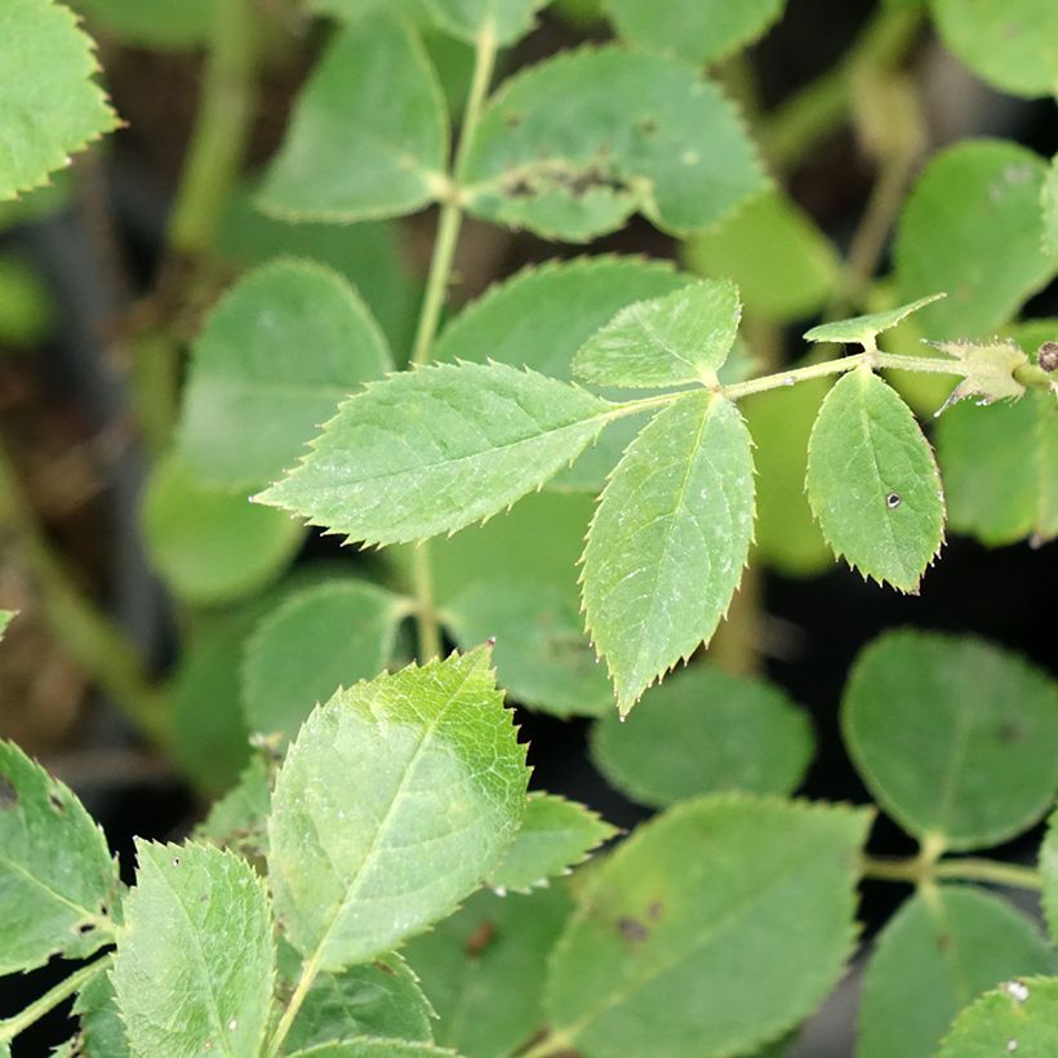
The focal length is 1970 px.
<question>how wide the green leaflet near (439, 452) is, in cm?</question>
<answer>1.8 cm.</answer>
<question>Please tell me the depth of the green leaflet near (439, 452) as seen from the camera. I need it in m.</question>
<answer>0.215 m.</answer>
